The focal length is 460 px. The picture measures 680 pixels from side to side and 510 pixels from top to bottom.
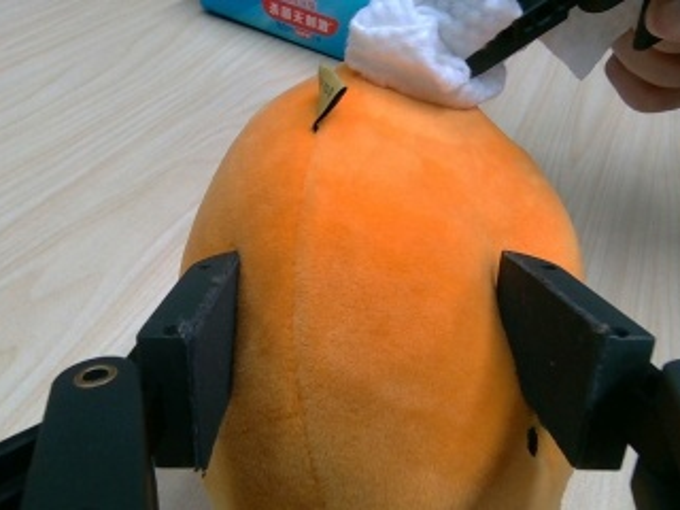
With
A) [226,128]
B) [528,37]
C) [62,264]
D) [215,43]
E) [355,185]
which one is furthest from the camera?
[215,43]

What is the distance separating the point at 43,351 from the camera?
0.17m

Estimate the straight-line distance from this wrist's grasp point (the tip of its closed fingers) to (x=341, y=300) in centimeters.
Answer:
3.4

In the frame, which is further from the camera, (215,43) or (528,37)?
(215,43)

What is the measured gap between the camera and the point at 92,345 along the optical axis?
0.17 m

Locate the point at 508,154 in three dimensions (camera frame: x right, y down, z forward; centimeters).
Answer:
(4.1, -2.4, 11.2)

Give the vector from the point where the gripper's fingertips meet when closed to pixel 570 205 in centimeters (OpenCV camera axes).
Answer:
(12.0, -3.5, 14.2)

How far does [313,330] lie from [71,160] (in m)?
0.21

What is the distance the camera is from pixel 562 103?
327 mm

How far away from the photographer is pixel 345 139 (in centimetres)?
9.1

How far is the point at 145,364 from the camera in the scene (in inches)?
2.55

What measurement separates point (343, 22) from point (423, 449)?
0.29 m

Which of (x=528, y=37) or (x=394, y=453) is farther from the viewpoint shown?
(x=528, y=37)

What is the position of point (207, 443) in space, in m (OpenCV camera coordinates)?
(-0.021, 0.030, 0.072)

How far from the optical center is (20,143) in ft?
0.78

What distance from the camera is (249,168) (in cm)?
9.3

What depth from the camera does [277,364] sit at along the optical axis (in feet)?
0.26

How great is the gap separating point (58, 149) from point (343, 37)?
0.19 m

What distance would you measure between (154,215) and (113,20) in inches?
8.24

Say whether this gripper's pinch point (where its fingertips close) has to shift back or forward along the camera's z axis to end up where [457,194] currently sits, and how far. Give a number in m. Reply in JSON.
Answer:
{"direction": "back", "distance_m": 0.020}

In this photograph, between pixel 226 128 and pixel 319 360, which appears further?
pixel 226 128

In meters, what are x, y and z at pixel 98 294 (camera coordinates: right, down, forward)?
(-0.098, 0.016, 0.185)

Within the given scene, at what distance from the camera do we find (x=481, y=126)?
0.11m

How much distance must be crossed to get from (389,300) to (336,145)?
3.2 cm

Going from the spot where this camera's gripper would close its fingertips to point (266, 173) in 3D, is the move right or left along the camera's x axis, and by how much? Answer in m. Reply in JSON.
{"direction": "left", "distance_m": 0.021}

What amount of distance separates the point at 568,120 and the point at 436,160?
26.6 cm

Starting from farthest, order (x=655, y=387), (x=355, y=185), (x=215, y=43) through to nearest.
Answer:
1. (x=215, y=43)
2. (x=355, y=185)
3. (x=655, y=387)
